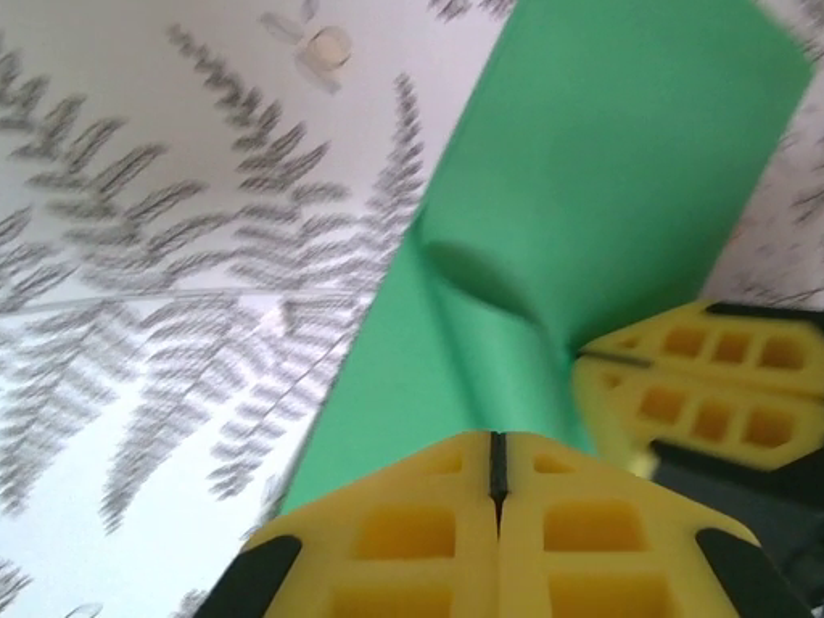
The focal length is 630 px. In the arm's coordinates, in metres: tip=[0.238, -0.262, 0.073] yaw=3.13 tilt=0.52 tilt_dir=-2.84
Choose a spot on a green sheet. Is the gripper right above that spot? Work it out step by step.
Green sheet: pixel (636, 95)
Going straight down, the gripper lands at: (372, 317)
Gap right in the picture ≈ 0.071 m
Gap up in the picture ≈ 0.047 m
Picture right, in the arm's axes = (cos(yaw), sin(yaw)) = (cos(3.13), sin(3.13)) = (-1.000, 0.012)
Picture up, in the arm's axes = (-sin(yaw), cos(yaw)) = (-0.012, -1.000)
Move = gap right × picture right + gap up × picture up = 0.071 × (-1.000, 0.012) + 0.047 × (-0.012, -1.000) = (-0.072, -0.046) m
Goal = tip + move = (0.238, -0.262) + (-0.072, -0.046) = (0.166, -0.308) m
Distance to move = √((-0.072)² + (-0.046)²) = 0.085 m
Lined up (within 0.02 m)? 0.085 ≥ 0.02, so no
